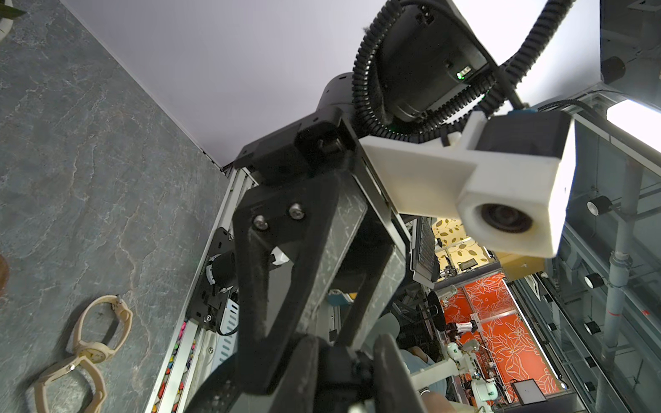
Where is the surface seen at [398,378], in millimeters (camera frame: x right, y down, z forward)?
(18, 42, 75)

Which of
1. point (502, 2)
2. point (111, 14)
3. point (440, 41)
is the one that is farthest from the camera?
point (502, 2)

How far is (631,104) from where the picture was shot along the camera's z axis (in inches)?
22.75

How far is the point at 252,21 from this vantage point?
569 mm

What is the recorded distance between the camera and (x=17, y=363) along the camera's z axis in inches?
12.02

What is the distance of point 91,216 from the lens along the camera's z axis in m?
0.415

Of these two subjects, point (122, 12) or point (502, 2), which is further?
point (502, 2)

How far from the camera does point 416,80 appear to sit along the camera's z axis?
0.468ft

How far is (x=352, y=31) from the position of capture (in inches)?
23.34

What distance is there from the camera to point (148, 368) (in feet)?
1.351

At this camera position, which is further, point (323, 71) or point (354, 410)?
point (323, 71)

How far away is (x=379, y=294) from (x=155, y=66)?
0.677m

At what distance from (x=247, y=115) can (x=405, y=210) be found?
2.030 ft

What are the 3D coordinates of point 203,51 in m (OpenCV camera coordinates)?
(-0.266, -0.306, 0.588)

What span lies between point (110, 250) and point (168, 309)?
0.122m

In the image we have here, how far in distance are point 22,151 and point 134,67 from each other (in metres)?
0.301

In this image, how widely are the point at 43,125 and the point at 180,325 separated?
33.6 centimetres

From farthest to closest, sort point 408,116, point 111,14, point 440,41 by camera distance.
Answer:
point 111,14
point 408,116
point 440,41

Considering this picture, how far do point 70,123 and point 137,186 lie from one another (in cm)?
12.3

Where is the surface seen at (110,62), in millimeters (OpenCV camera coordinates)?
(-417, -257, 539)

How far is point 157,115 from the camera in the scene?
598 mm

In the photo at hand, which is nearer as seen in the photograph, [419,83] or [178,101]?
[419,83]

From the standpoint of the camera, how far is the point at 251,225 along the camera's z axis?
0.427 ft
